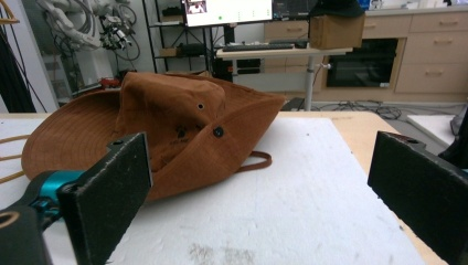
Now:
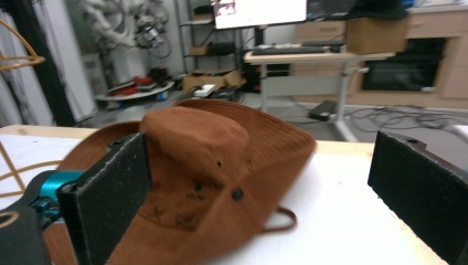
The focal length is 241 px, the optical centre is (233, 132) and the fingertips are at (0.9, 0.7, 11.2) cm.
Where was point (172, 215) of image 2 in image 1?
[158, 160]
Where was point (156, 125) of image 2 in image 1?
[139, 78]
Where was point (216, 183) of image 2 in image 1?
[198, 124]
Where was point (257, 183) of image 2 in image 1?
[235, 123]
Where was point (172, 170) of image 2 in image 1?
[156, 124]
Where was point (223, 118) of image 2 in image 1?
[201, 80]
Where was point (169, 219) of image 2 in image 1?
[155, 163]
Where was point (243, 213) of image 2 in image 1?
[224, 147]
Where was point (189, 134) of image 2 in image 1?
[171, 84]
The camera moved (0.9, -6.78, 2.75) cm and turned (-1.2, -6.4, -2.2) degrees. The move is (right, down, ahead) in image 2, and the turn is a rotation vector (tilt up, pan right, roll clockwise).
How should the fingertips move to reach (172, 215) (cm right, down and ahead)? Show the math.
Match in image 1: (158, 160)
Lens distortion: small
Corrected for the turn = (158, 160) rotated by (1.2, 6.4, 2.2) degrees = (186, 152)
Parallax in y = 152 - 215 = -63 px
Pixels from centre = 152 - 132 = 20 px
Depth = (focal length · move down - pixels from centre · move ahead) / parallax = (241 · (-6.78) - 20 · 2.75) / (-63) = (-1633.98 - 55) / (-63) = -1688.98 / (-63) = 26.8 cm
Right of the camera = (x - centre x) · depth / focal length = (172 - 233) · 26.8 / 241 = -6.8 cm
Down from the camera = (y - centre y) · depth / focal length = (215 - 132) · 26.8 / 241 = 9.2 cm
From the fingertips = (right, down, depth) - fingertips = (-6.8, 9.2, 26.8) - (0.9, 0.7, 11.2) = (-7.7, 8.5, 15.6) cm
Between the fingers? no
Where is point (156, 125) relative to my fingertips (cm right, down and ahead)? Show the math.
Match in image 1: (139, 78)
Lens distortion: small
Corrected for the turn = (139, 78) rotated by (1.2, 6.4, 2.2) degrees = (171, 72)
Parallax in y = 72 - 125 = -53 px
Pixels from centre = 72 - 132 = -60 px
Depth = (focal length · move down - pixels from centre · move ahead) / parallax = (241 · (-6.78) - (-60) · 2.75) / (-53) = (-1633.98 - (-165)) / (-53) = -1468.98 / (-53) = 27.7 cm
Right of the camera = (x - centre x) · depth / focal length = (156 - 233) · 27.7 / 241 = -8.9 cm
Down from the camera = (y - centre y) · depth / focal length = (125 - 132) · 27.7 / 241 = -0.8 cm
From the fingertips = (right, down, depth) - fingertips = (-8.9, -0.8, 27.7) - (0.9, 0.7, 11.2) = (-9.8, -1.5, 16.5) cm
Between the fingers? no
